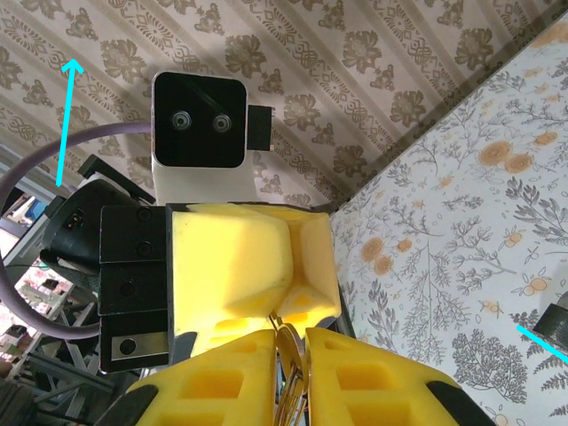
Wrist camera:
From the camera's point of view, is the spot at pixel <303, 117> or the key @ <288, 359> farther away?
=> The spot at pixel <303, 117>.
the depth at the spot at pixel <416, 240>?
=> 17.8 in.
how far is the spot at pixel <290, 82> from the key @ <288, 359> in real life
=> 22.5 in.
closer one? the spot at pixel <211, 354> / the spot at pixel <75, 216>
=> The spot at pixel <211, 354>.
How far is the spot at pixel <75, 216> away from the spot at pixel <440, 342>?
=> 13.3 in.
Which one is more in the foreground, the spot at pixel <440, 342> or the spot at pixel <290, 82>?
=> The spot at pixel <440, 342>.
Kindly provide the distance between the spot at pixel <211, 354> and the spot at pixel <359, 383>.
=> 1.3 in.
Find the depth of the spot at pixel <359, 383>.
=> 2.8 in.
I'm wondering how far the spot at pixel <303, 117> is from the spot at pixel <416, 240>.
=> 12.0 in.
